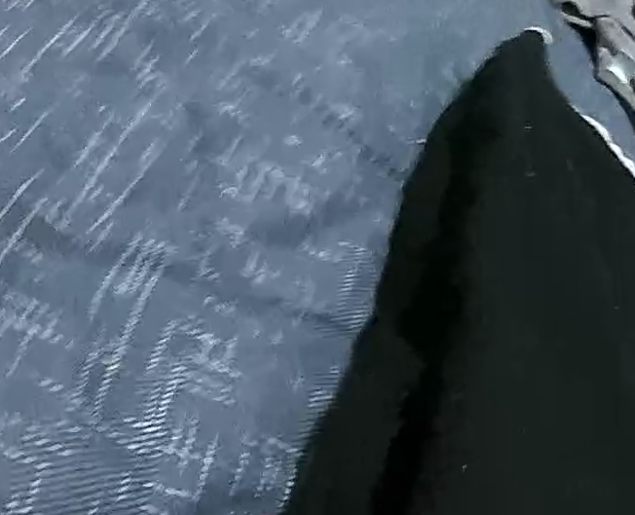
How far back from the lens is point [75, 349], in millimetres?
108 millimetres or so.
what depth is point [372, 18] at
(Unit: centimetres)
Somewhere near 25.7 centimetres.
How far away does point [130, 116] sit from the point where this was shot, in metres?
Its depth is about 0.149 metres.
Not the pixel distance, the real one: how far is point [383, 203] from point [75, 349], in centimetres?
It comes to 11.7 centimetres.
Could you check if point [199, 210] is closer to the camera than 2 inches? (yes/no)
No.
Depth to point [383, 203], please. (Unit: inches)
About 7.8 inches.
